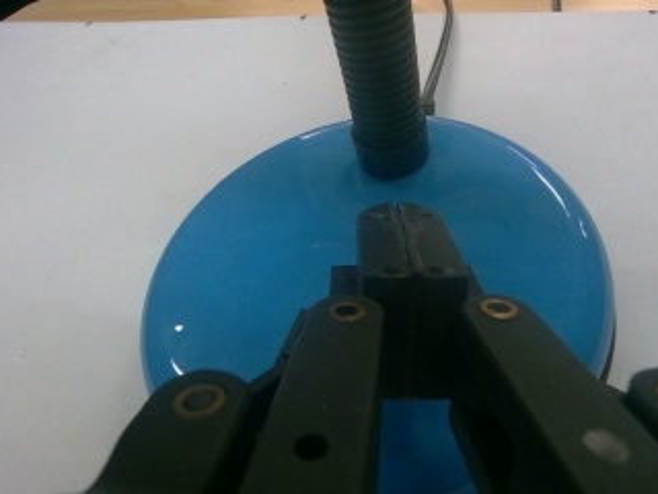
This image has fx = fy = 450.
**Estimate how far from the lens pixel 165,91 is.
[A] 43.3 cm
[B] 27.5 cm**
[B] 27.5 cm

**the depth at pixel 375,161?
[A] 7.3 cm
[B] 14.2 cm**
[B] 14.2 cm

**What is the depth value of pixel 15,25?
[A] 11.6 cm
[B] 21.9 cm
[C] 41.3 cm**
[C] 41.3 cm

